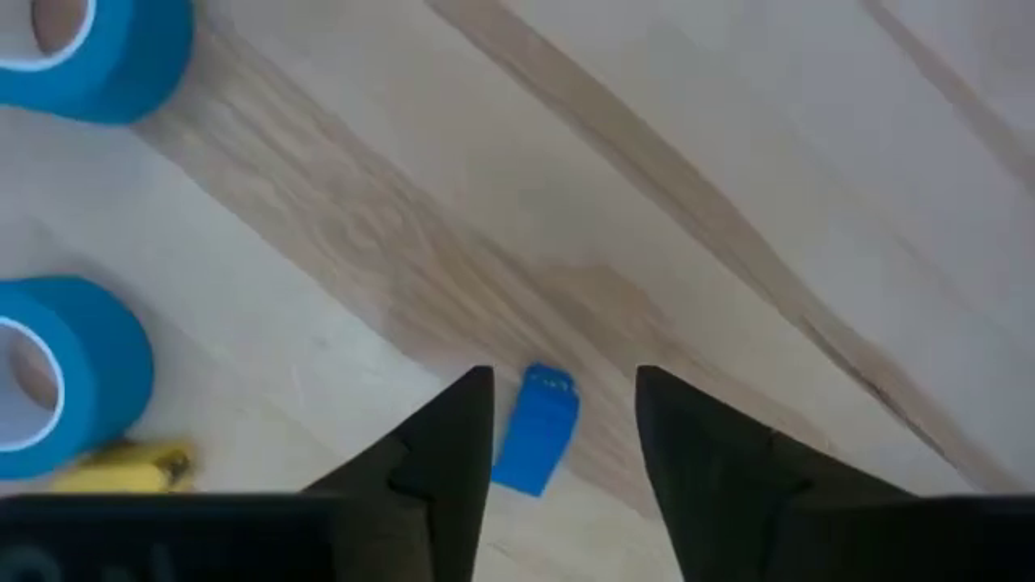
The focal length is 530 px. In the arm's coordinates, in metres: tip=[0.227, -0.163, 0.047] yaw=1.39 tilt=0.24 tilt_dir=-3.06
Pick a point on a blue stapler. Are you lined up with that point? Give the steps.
Blue stapler: pixel (534, 427)
Spot straight below the gripper: (565, 333)
Error right in the picture ≈ -0.010 m
Error up in the picture ≈ -0.024 m
Picture right, in the arm's axes = (cos(yaw), sin(yaw)) = (cos(1.39), sin(1.39)) = (0.180, 0.984)
Picture up, in the arm's axes = (-sin(yaw), cos(yaw)) = (-0.984, 0.180)
Move = error right * picture right + error up * picture up = -0.010 * (0.180, 0.984) + (-0.024) * (-0.984, 0.180) = (0.022, -0.014) m
Goal = tip + move = (0.227, -0.163) + (0.022, -0.014) = (0.249, -0.177) m
Distance to move = sqrt(0.022^2 + (-0.014)^2) = 0.026 m
Lined up (within 0.02 m)? 0.026 >= 0.02, so no
